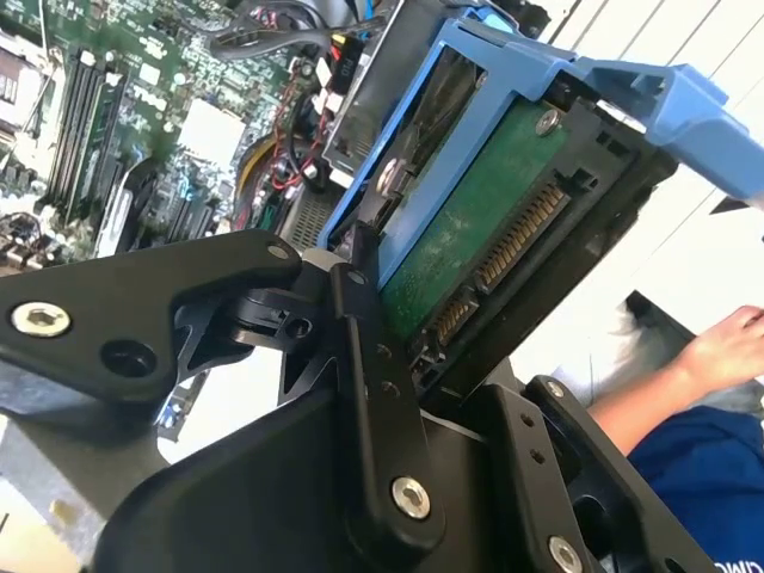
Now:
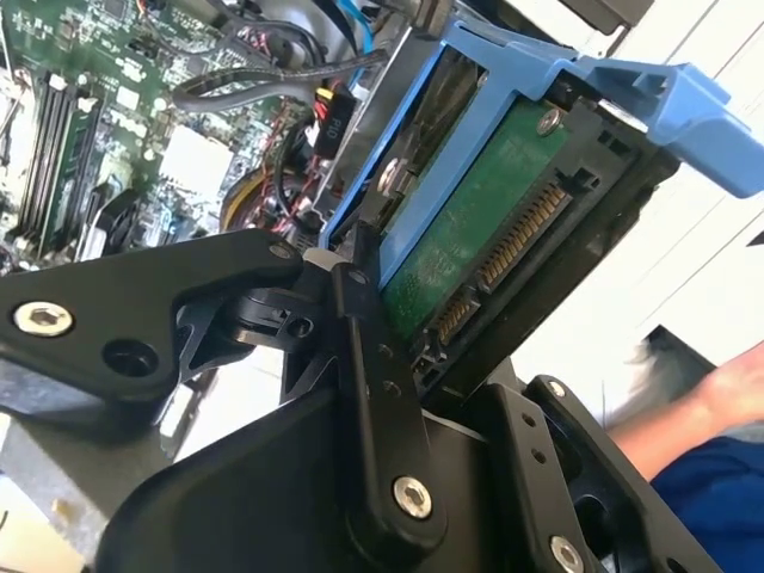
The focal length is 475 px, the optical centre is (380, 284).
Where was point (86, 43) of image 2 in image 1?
[113, 23]
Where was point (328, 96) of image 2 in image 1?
[342, 40]
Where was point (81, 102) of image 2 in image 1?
[109, 76]
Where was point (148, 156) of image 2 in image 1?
[167, 129]
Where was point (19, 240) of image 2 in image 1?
[48, 208]
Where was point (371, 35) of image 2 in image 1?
[372, 6]
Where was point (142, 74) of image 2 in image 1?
[163, 52]
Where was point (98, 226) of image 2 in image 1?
[125, 187]
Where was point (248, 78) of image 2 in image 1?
[270, 37]
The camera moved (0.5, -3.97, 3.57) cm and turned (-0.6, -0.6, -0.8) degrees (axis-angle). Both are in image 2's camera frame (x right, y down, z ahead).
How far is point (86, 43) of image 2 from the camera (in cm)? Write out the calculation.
In image 1: (113, 23)
Lens distortion: small
Corrected for the turn = (113, 23) rotated by (0.6, 0.6, 0.8) degrees = (122, 14)
Disparity in x = 122 - 86 = 36 px
Pixels from centre = 122 - 380 = -258 px
Depth = (focal length * move right - pixels from centre * move ahead) / disparity = (475 * 0.5 - (-258) * 3.57) / 36 = (237.5 - (-921.06)) / 36 = 1158.56 / 36 = 32.2 cm
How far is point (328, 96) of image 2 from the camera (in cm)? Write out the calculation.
In image 1: (342, 40)
Lens distortion: small
Corrected for the turn = (342, 40) rotated by (0.6, 0.6, 0.8) degrees = (350, 33)
Disparity in y = 33 - 96 = -63 px
Pixels from centre = 33 - 284 = -251 px
Depth = (focal length * move down - pixels from centre * move ahead) / disparity = (475 * (-3.97) - (-251) * 3.57) / (-63) = (-1885.75 - (-896.07)) / (-63) = -989.68 / (-63) = 15.7 cm
